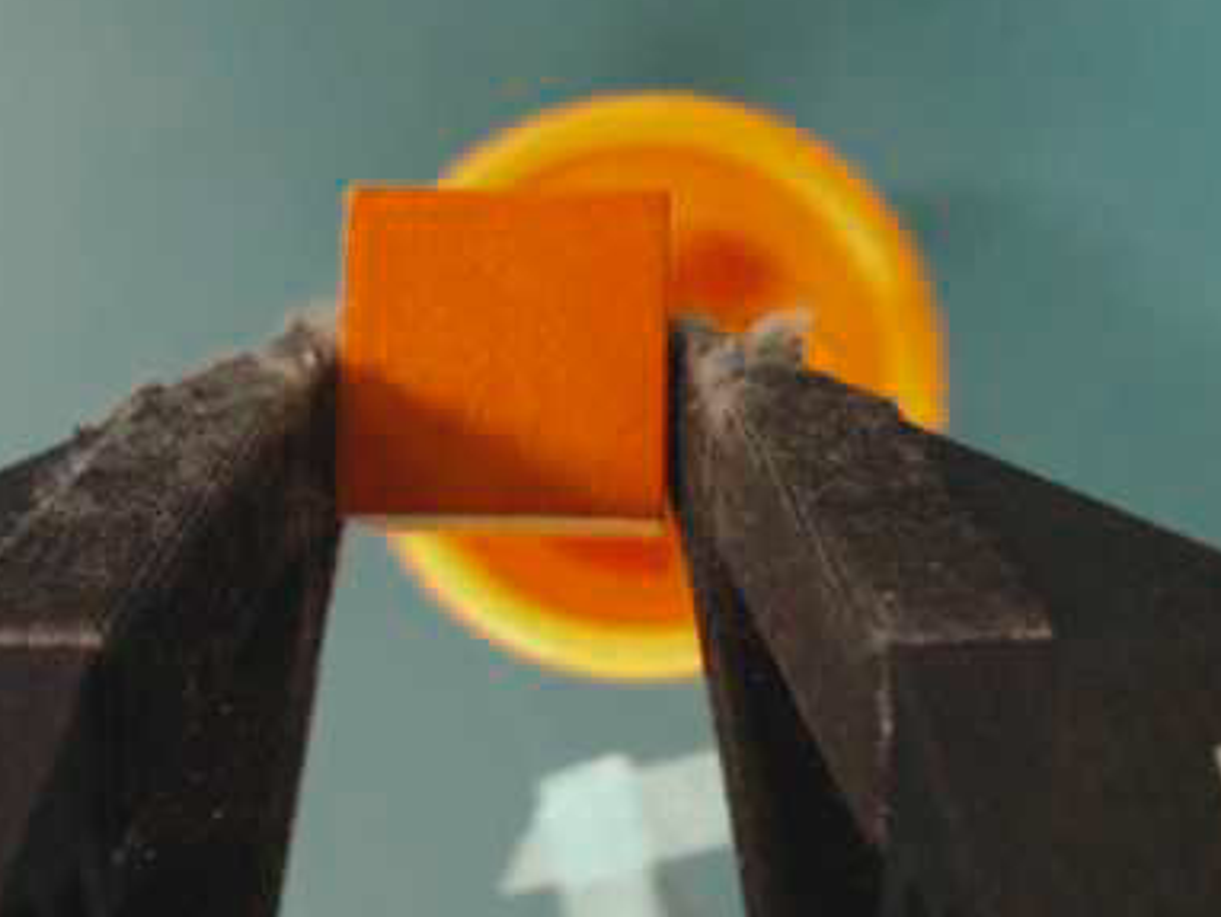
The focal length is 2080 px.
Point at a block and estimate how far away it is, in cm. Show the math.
Pixel: (500, 311)
Endpoints: (501, 523), (506, 194)
Size in pixels = √((506 − 501)² + (523 − 194)²) = 329 px
Physical size ≈ 2.5 cm
Depth = focal length × physical size ÷ size in pixels = 2080 × 2.5 ÷ 329 = 15.8 cm
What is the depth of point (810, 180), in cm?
21.1
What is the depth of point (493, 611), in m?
0.211
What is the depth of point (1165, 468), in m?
0.266
